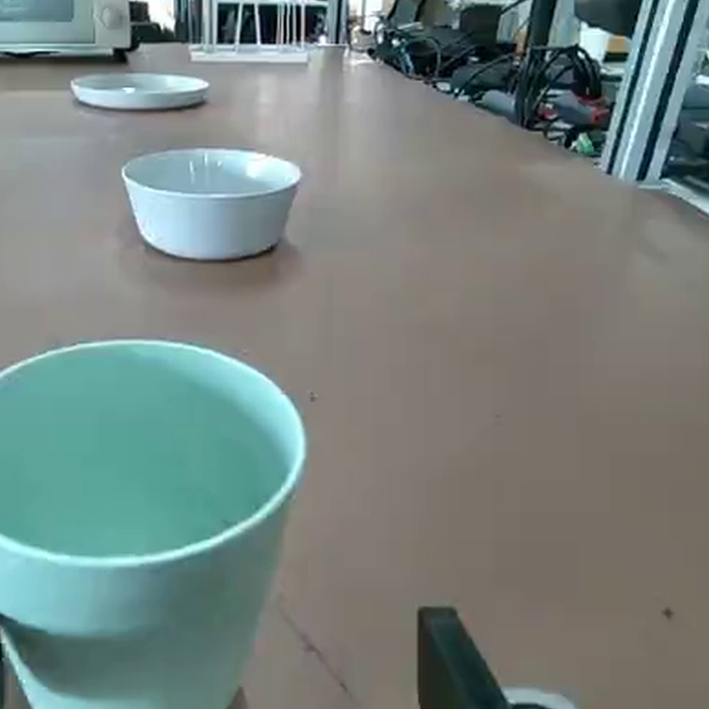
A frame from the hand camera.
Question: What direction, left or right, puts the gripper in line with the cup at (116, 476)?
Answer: Going by the photo, left.

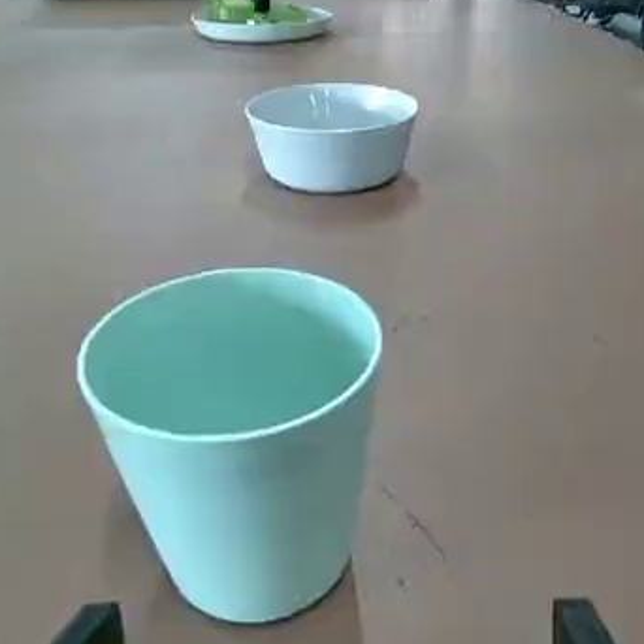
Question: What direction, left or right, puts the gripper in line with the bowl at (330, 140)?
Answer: Going by the photo, left.

